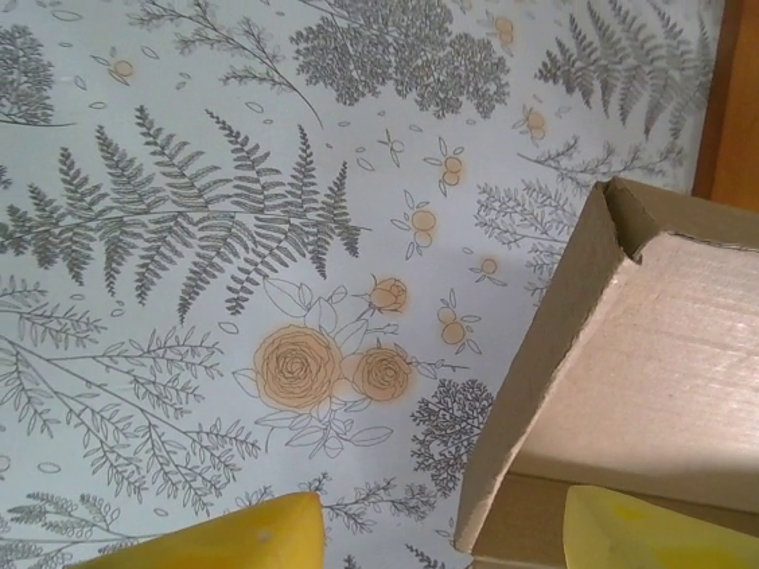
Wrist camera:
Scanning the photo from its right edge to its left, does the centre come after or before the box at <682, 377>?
after
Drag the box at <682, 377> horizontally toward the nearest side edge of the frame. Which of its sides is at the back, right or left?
left
